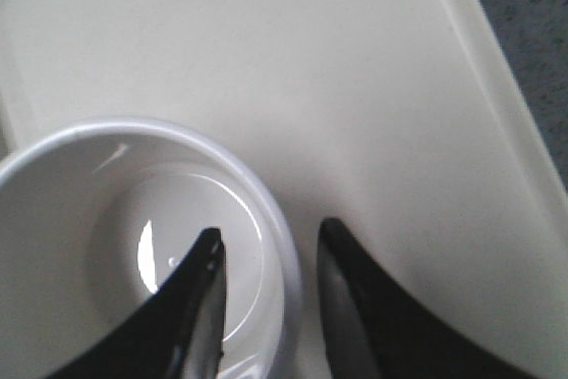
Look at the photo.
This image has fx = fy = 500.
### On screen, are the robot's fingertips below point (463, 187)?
yes

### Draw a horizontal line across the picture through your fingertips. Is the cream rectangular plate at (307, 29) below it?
no

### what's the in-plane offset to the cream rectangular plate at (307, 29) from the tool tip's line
right: 1.5 centimeters; up: 3.1 centimeters

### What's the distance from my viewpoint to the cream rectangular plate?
23.2 centimeters

